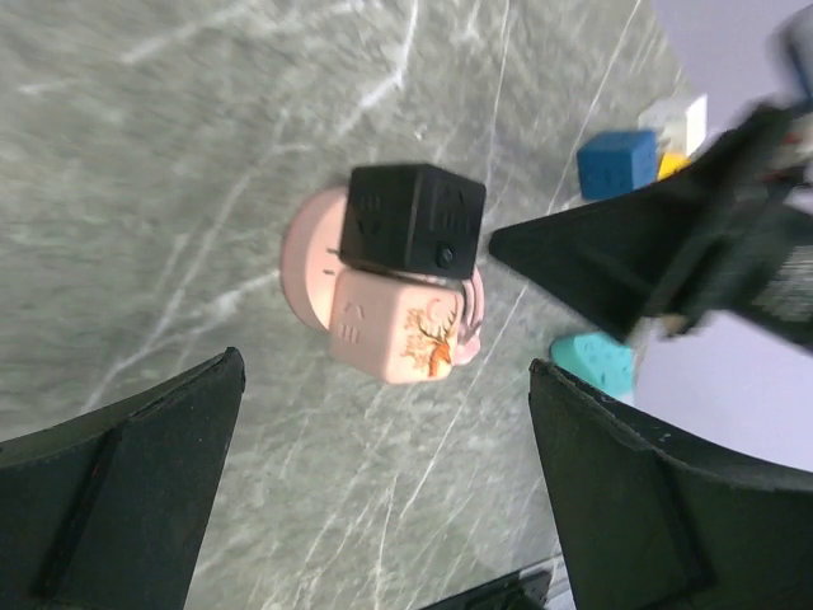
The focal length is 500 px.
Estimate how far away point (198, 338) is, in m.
0.281
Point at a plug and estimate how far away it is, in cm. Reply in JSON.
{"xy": [413, 223], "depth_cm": 25.7}
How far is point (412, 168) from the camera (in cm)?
25.8
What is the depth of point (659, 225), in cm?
19.6
